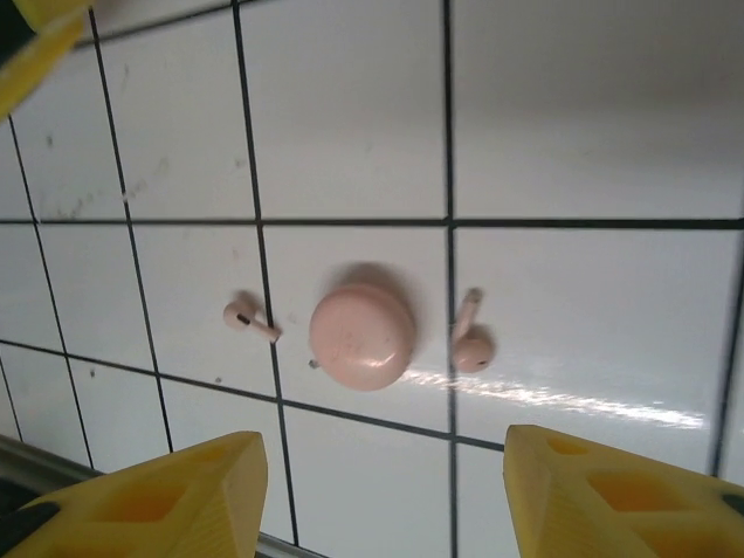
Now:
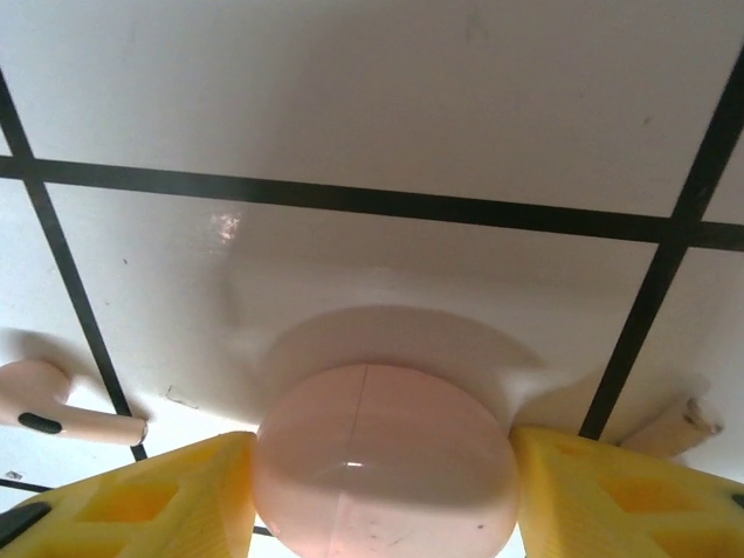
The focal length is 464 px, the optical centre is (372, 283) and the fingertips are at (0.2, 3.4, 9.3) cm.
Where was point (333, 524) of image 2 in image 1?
[336, 339]
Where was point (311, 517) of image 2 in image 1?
[328, 335]
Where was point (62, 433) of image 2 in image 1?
[249, 326]
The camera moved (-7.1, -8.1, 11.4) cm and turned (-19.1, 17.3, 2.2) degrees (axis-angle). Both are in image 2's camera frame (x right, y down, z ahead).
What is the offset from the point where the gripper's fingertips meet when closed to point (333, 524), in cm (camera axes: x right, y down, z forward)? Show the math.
Same point in image 1: (336, 339)
Lens distortion: small
Without the rotation = (336, 339) rotated by (19.1, -17.3, -2.2) degrees = (183, 184)
Shift in y = 184 - 524 = -340 px
Pixels from centre = 184 - 283 = -99 px
Depth = (focal length * move down - pixels from centre * move ahead) / shift = (464 * (-8.1) - (-99) * 11.4) / (-340) = (-3758.4 - (-1128.6)) / (-340) = -2629.8 / (-340) = 7.7 cm
Right of the camera = (x - centre x) * depth / focal length = (333 - 372) * 7.7 / 464 = -0.6 cm
Down from the camera = (y - centre y) * depth / focal length = (524 - 283) * 7.7 / 464 = 4.0 cm
Offset = (right, down, depth) - fingertips = (-0.6, 4.0, 7.7) - (0.2, 3.4, 9.3) = (-0.8, 0.6, -1.6) cm
Between the fingers? yes
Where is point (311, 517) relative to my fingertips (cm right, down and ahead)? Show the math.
Same point in image 1: (328, 335)
Lens distortion: small
Without the rotation = (328, 335) rotated by (19.1, -17.3, -2.2) degrees = (173, 180)
Shift in y = 180 - 517 = -337 px
Pixels from centre = 180 - 283 = -103 px
Depth = (focal length * move down - pixels from centre * move ahead) / shift = (464 * (-8.1) - (-103) * 11.4) / (-337) = (-3758.4 - (-1174.2)) / (-337) = -2584.2 / (-337) = 7.7 cm
Right of the camera = (x - centre x) * depth / focal length = (311 - 372) * 7.7 / 464 = -1.0 cm
Down from the camera = (y - centre y) * depth / focal length = (517 - 283) * 7.7 / 464 = 3.9 cm
Offset = (right, down, depth) - fingertips = (-1.0, 3.9, 7.7) - (0.2, 3.4, 9.3) = (-1.2, 0.5, -1.6) cm
Between the fingers? yes
